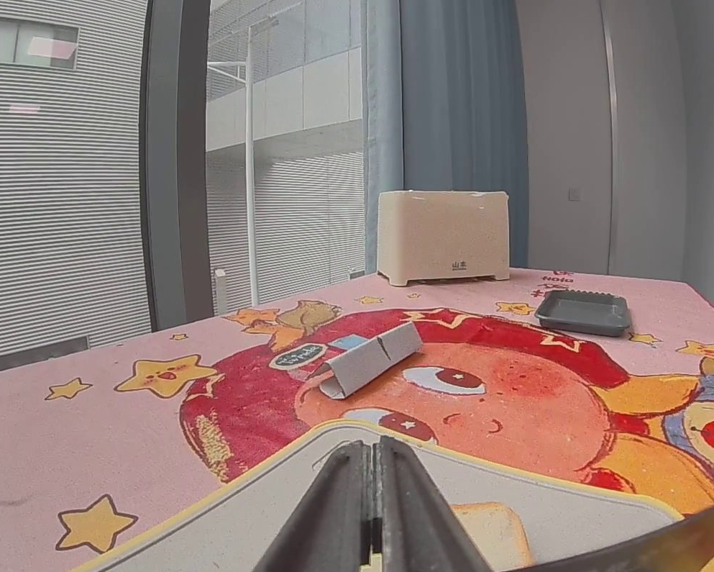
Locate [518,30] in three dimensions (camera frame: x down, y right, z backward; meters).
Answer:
(-1.924, 1.231, -2.360)

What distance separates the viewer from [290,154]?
103.3 cm

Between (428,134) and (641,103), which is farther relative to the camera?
(641,103)

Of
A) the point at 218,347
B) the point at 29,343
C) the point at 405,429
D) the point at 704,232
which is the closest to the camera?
the point at 405,429

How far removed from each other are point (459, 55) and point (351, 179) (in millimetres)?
810

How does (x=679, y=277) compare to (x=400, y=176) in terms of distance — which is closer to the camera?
(x=400, y=176)

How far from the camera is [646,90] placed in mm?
2009

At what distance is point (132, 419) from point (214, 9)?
3.086 feet

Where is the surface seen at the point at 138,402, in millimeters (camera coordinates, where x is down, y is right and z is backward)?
(86, -157, -246)

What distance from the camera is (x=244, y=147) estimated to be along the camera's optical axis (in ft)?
2.963

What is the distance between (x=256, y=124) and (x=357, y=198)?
483mm

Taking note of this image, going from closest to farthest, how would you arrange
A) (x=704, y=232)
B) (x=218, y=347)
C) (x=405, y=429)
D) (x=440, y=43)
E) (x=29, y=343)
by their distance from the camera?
(x=405, y=429) → (x=218, y=347) → (x=29, y=343) → (x=440, y=43) → (x=704, y=232)

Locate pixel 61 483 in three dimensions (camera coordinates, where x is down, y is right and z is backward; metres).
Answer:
(0.105, -0.152, -0.153)

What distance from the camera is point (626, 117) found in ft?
7.020

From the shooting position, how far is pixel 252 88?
0.886m

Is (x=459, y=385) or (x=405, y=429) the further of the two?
(x=459, y=385)

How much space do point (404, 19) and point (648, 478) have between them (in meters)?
1.235

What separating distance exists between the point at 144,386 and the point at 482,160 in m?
1.870

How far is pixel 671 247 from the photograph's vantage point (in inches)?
84.96

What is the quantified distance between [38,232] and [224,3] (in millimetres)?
688

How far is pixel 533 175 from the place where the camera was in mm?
2621

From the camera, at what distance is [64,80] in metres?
0.554

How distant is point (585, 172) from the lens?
7.874ft
